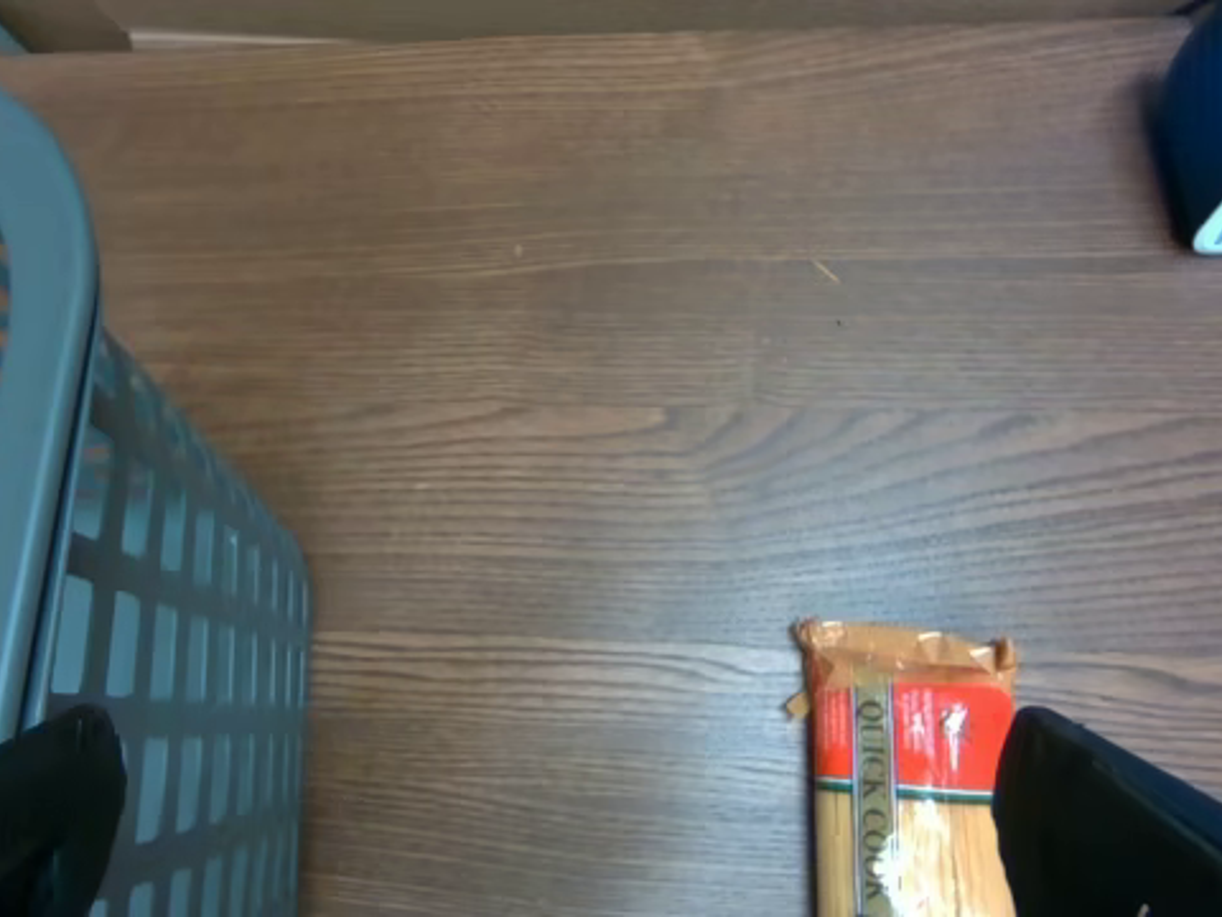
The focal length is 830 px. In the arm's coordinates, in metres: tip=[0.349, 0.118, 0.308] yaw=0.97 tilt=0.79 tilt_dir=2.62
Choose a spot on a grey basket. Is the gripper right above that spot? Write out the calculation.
Grey basket: pixel (8, 556)
Going straight down, the gripper lands at: (597, 750)
Offset right in the picture ≈ -0.100 m
Offset up in the picture ≈ 0.033 m
Picture right, in the arm's axes = (cos(yaw), sin(yaw)) = (cos(0.97), sin(0.97)) = (0.565, 0.825)
Picture up, in the arm's axes = (-sin(yaw), cos(yaw)) = (-0.825, 0.565)
Move = offset right × picture right + offset up × picture up = -0.100 × (0.565, 0.825) + 0.033 × (-0.825, 0.565) = (-0.084, -0.064) m
New position = tip + move = (0.349, 0.118) + (-0.084, -0.064) = (0.265, 0.054) m
Distance to move = √((-0.084)² + (-0.064)²) = 0.106 m
Lined up (within 0.02 m)? 0.106 ≥ 0.02, so no
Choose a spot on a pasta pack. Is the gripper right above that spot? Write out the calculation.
Pasta pack: pixel (907, 686)
Going straight down, the gripper lands at: (597, 750)
Offset right in the picture ≈ 0.136 m
Offset up in the picture ≈ 0.026 m
Picture right, in the arm's axes = (cos(yaw), sin(yaw)) = (cos(0.97), sin(0.97)) = (0.565, 0.825)
Picture up, in the arm's axes = (-sin(yaw), cos(yaw)) = (-0.825, 0.565)
Move = offset right × picture right + offset up × picture up = 0.136 × (0.565, 0.825) + 0.026 × (-0.825, 0.565) = (0.055, 0.127) m
New position = tip + move = (0.349, 0.118) + (0.055, 0.127) = (0.404, 0.245) m
Distance to move = √(0.055² + 0.127²) = 0.138 m
Lined up (within 0.02 m)? 0.138 ≥ 0.02, so no
